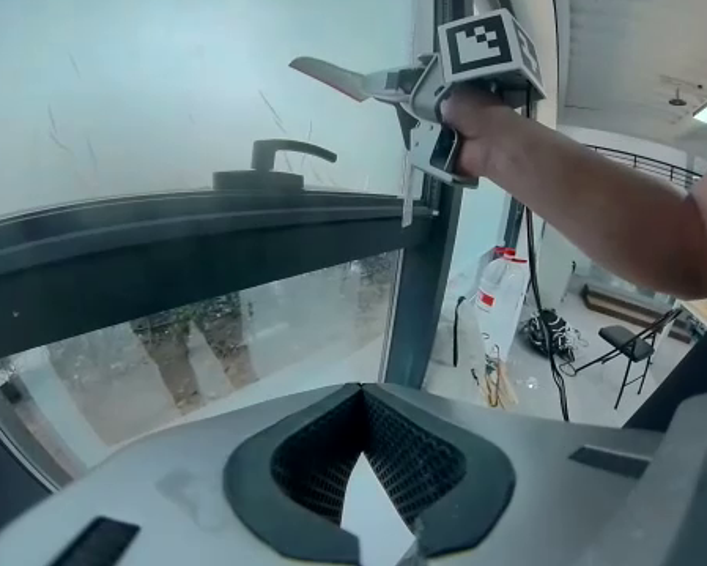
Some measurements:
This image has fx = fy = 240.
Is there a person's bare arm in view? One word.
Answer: Yes
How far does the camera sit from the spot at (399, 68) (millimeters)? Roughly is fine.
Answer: 191 millimeters
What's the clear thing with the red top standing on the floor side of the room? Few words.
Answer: a large plastic bottle
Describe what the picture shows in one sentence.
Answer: A wrist-type camera view over a gripper with dark textured fingers, beside a dark-framed window, with an arm holding another device that has a black-and-white marker on it and a room in the background.
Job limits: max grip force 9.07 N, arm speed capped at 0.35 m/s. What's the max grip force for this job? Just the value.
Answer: 9.07 N
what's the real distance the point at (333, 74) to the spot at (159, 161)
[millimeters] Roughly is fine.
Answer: 236 millimeters
